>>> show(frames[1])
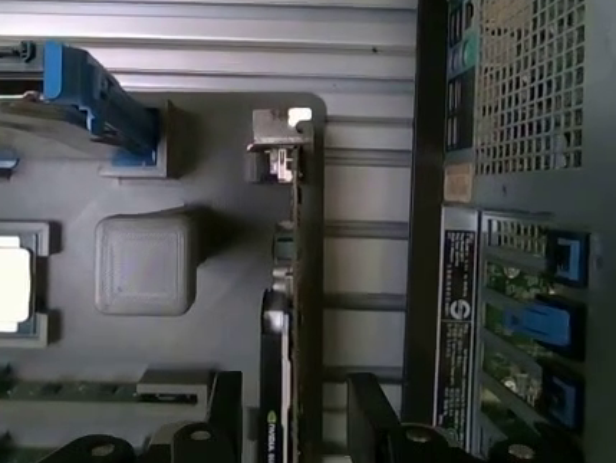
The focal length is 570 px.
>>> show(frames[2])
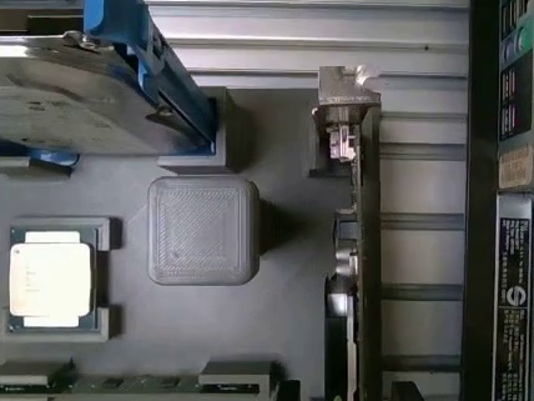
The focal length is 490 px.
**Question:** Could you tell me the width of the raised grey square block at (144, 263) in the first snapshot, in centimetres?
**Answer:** about 3.0cm

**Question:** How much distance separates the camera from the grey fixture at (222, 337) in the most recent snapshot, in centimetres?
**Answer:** about 26.3cm

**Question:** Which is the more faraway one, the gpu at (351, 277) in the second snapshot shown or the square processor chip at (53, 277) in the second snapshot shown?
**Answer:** the square processor chip

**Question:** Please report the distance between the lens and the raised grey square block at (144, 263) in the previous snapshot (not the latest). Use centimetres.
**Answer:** about 16.2cm

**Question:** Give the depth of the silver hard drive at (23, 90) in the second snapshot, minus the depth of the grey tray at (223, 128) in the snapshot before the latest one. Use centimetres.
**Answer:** -15.6cm

